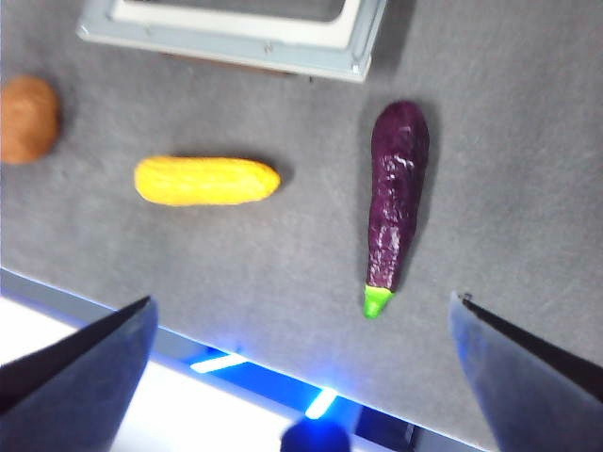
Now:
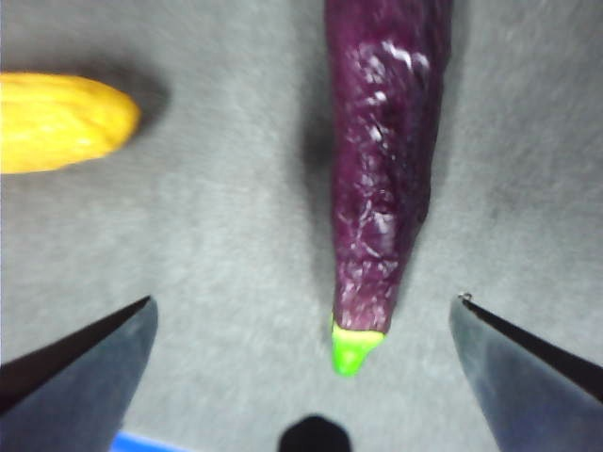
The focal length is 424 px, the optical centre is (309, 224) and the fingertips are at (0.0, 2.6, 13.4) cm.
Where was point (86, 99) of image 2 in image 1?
[261, 172]
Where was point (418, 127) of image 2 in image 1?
[409, 191]
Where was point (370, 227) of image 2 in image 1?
[386, 233]
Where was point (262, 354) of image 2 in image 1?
[325, 310]
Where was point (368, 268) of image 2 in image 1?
[384, 253]
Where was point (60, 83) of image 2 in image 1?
[250, 163]
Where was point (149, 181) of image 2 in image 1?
[277, 214]
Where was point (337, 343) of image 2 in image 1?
[367, 295]
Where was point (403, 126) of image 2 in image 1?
[402, 189]
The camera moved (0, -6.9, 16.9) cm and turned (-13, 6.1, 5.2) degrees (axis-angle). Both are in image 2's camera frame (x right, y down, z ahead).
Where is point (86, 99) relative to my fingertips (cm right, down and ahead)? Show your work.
Match in image 1: (261, 172)
Lens distortion: small
Without the rotation = (261, 172) rotated by (13, -6.1, -5.2) degrees = (201, 75)
Parallax in x = 201 - 86 = 115 px
Pixels from centre = 201 - 309 = -108 px
Depth = (focal length * move right - pixels from centre * move ahead) / parallax = (424 * 0 - (-108) * 16.9) / 115 = (0 - (-1825.2)) / 115 = 1825.2 / 115 = 15.9 cm
Right of the camera = (x - centre x) * depth / focal length = (86 - 309) * 15.9 / 424 = -8.4 cm
Down from the camera = (y - centre y) * depth / focal length = (99 - 224) * 15.9 / 424 = -4.7 cm
From the fingertips = (right, down, depth) - fingertips = (-8.4, -4.7, 15.9) - (0.0, 2.6, 13.4) = (-8.4, -7.3, 2.5) cm
Between the fingers? no
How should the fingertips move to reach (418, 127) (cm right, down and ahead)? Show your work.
Match in image 1: (409, 191)
Lens distortion: small
Without the rotation = (409, 191) rotated by (13, -6.1, -5.2) degrees = (358, 85)
Parallax in x = 358 - 418 = -60 px
Pixels from centre = 358 - 309 = 49 px
Depth = (focal length * move right - pixels from centre * move ahead) / parallax = (424 * 0 - 49 * 16.9) / (-60) = (0 - 828.1) / (-60) = -828.1 / (-60) = 13.8 cm
Right of the camera = (x - centre x) * depth / focal length = (418 - 309) * 13.8 / 424 = 3.5 cm
Down from the camera = (y - centre y) * depth / focal length = (127 - 224) * 13.8 / 424 = -3.2 cm
From the fingertips = (right, down, depth) - fingertips = (3.5, -3.2, 13.8) - (0.0, 2.6, 13.4) = (3.5, -5.8, 0.4) cm
Between the fingers? no
